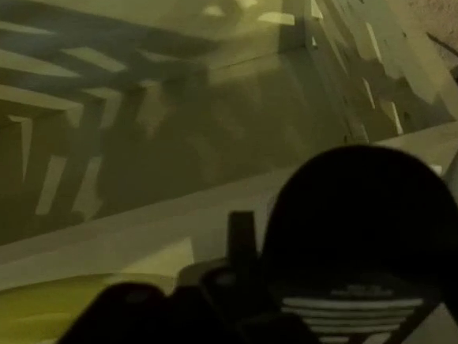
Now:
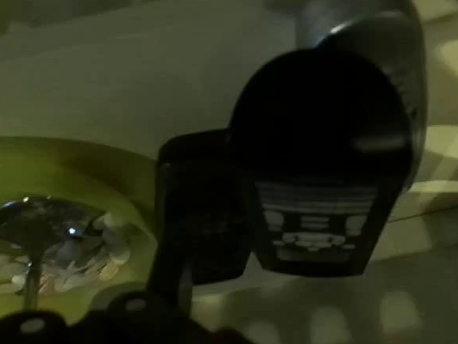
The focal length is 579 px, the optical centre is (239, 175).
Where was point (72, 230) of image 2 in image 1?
hidden
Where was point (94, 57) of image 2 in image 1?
[148, 230]
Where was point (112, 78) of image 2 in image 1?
[158, 239]
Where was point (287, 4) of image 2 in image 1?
[261, 194]
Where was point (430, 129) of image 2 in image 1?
hidden
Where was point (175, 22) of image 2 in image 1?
[196, 208]
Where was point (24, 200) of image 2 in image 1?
hidden
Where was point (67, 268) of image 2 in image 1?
out of view
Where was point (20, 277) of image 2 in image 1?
out of view
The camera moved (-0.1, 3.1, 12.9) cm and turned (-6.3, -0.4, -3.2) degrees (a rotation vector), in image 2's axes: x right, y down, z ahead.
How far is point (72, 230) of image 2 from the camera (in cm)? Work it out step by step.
Match in image 1: hidden, so can't triangulate
Estimated depth: about 26.3 cm
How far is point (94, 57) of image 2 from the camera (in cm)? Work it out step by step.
Match in image 1: (148, 230)
Lens distortion: small
Without the rotation = (148, 230) rotated by (6.3, 0.4, 3.2) degrees = (151, 161)
Parallax in y = 161 - 57 = 104 px
Pixels from centre = 161 - 175 = -14 px
Depth = (focal length * move down - pixels from centre * move ahead) / parallax = (579 * 3.1 - (-14) * 12.9) / 104 = (1794.9 - (-180.6)) / 104 = 1975.5 / 104 = 19.0 cm
